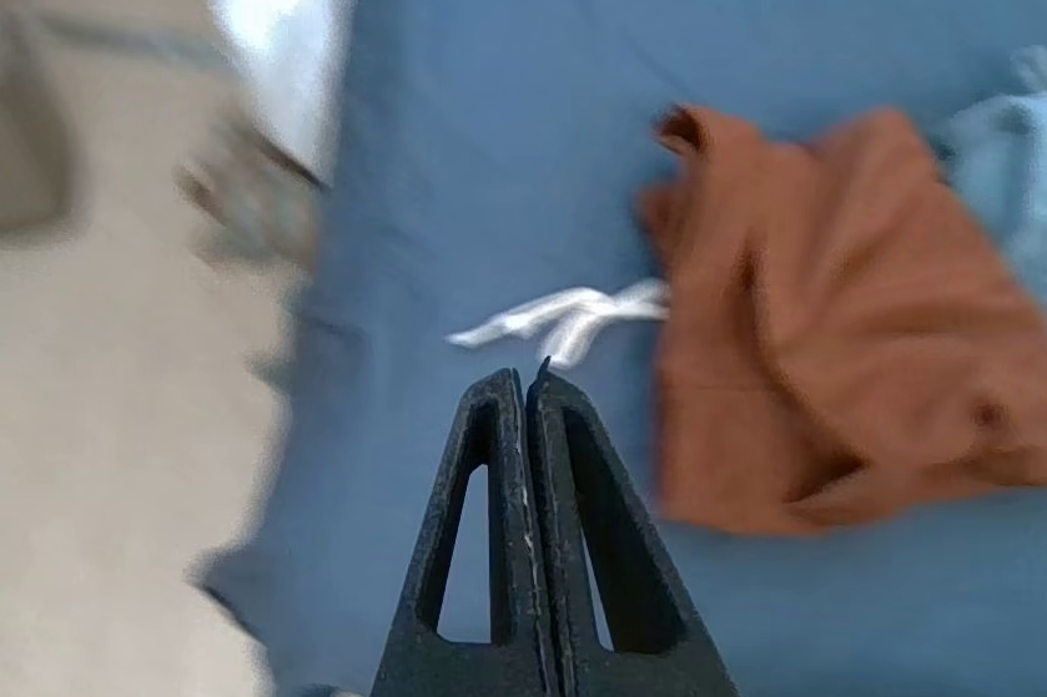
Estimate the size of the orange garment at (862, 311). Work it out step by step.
True size ≈ 24.0 cm
Opposite edges: (667, 324), (1033, 301)
Size in the image = sqrt((1033 - 667)^2 + (324 - 301)^2) = 367 px
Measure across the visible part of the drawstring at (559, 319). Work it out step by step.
True size ≈ 4.9 cm
Opposite edges: (550, 295), (575, 363)
Size in the image = sqrt((575 - 550)^2 + (363 - 295)^2) = 72 px
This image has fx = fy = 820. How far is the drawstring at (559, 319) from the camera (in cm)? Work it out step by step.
Distance from the camera = focal length * true size / size in the image = 820 * 4.9 / 72 = 55.8 cm
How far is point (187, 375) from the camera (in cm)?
116.3
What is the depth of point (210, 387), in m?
1.16
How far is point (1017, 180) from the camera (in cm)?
54.1
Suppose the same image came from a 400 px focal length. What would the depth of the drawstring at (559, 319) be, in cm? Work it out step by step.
Distance from the camera = focal length * true size / size in the image = 400 * 4.9 / 72 = 27.2 cm
